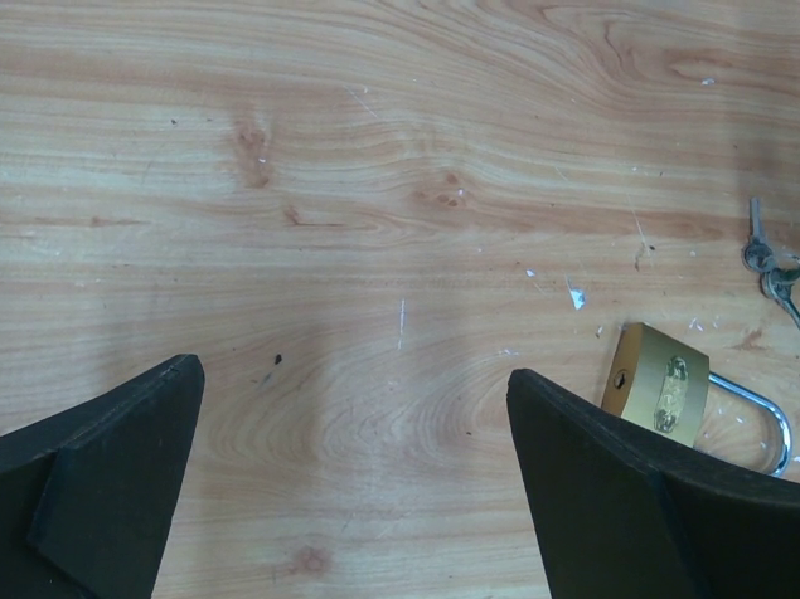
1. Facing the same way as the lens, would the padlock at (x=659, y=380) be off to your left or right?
Right.
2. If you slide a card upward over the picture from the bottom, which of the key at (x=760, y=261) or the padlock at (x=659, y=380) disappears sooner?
The padlock.
